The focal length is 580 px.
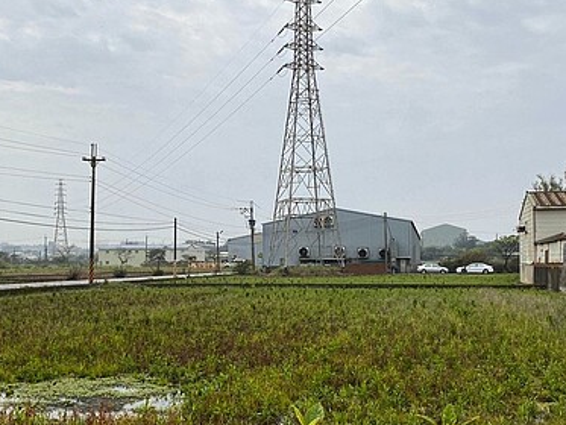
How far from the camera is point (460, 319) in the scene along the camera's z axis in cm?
1242

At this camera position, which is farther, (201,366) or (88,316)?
(88,316)

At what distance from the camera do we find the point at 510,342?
365 inches

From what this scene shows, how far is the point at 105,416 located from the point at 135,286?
79.8 ft

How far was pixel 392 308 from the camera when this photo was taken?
15.1 m

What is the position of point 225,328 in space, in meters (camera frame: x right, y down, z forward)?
(-1.17, 2.35, 11.55)

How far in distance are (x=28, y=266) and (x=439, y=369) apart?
71.1 metres

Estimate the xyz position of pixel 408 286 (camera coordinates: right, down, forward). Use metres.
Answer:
(5.85, 3.48, 27.36)

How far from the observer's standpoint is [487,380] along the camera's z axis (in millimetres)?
6549

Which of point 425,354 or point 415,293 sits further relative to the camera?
point 415,293

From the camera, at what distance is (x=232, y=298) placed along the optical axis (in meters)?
19.7

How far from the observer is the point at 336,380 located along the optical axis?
6.69m

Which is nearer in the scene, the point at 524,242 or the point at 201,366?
the point at 201,366

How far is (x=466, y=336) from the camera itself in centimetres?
1000

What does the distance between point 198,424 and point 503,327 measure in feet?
25.5

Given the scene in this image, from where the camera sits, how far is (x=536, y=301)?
56.8 ft

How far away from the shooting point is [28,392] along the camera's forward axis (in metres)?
6.47

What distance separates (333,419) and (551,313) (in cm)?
992

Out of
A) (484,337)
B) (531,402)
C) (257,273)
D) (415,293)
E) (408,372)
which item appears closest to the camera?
(531,402)

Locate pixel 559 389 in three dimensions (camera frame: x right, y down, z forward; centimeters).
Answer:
(294, 189, 626)

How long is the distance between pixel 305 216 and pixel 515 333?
1476 inches

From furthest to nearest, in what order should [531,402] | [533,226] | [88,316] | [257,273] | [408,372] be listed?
[257,273] > [533,226] > [88,316] > [408,372] > [531,402]

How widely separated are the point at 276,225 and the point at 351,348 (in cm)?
3950
